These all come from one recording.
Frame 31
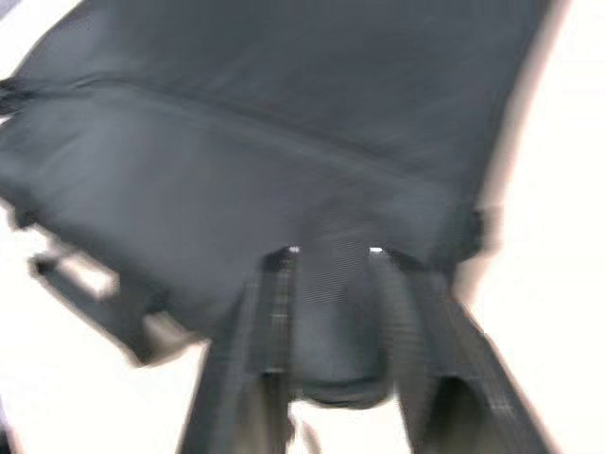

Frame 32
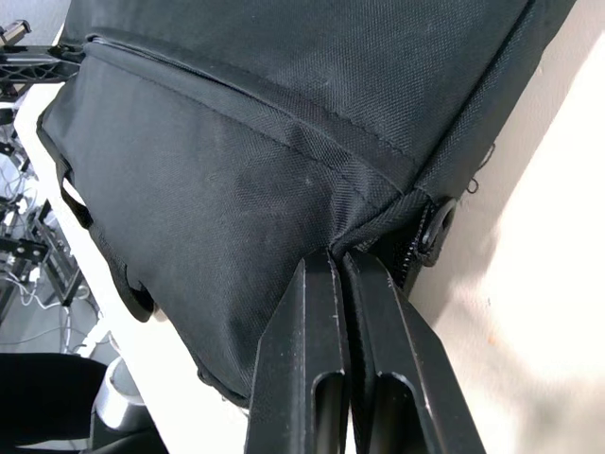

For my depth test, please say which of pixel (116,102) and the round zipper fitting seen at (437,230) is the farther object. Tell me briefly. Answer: Pixel (116,102) is the more distant one.
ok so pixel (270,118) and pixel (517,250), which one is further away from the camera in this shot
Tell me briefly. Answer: Probably pixel (517,250).
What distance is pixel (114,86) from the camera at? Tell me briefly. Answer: Its depth is about 7.9in.
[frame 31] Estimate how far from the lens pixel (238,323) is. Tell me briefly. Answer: Somewhere near 2.7in.
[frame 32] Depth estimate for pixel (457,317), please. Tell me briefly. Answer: I'd say 5.4in.
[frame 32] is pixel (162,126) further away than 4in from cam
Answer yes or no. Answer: yes
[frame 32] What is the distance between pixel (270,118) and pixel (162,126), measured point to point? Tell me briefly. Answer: That's roughly 2.5in.
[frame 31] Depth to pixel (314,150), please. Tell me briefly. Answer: About 7.3in from the camera.
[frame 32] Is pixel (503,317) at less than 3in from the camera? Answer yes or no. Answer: no
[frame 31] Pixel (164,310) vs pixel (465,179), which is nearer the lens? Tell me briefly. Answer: The nearer one is pixel (465,179).
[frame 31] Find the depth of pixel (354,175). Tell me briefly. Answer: Around 6.9in.
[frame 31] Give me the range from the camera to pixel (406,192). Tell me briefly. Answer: Approximately 6.5in.
